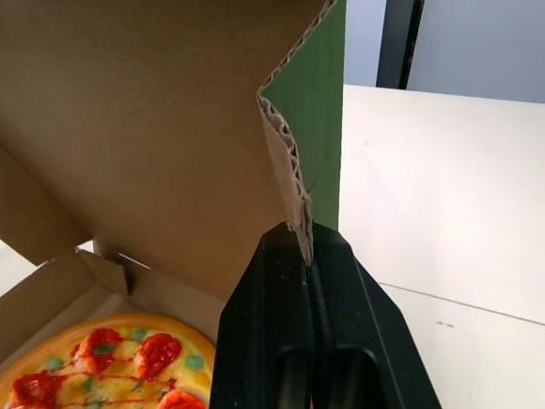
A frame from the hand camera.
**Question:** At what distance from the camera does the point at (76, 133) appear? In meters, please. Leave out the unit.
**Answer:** 0.172

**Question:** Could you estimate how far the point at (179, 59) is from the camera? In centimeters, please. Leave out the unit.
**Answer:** 10.4

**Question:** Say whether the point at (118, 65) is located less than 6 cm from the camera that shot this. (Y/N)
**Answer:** N

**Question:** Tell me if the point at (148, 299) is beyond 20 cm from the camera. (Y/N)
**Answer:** Y

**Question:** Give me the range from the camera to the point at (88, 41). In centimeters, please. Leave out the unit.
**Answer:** 11.8

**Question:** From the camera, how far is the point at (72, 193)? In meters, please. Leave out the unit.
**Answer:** 0.247

